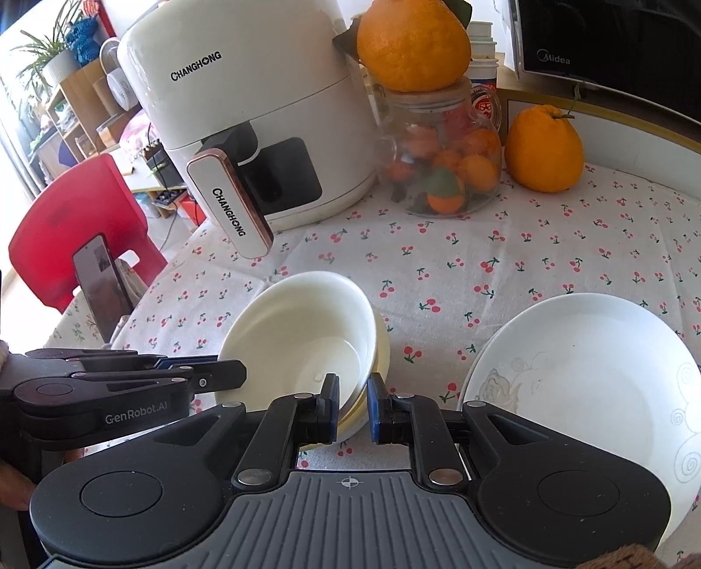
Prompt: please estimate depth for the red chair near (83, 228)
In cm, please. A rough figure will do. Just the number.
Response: 37

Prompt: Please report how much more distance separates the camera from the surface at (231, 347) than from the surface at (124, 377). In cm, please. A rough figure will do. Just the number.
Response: 6

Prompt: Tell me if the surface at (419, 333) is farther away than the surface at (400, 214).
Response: No.

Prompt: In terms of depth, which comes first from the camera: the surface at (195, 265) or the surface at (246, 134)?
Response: surface at (246, 134)

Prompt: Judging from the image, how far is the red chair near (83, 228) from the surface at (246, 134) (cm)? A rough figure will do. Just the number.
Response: 34

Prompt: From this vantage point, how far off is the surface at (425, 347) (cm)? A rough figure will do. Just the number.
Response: 23

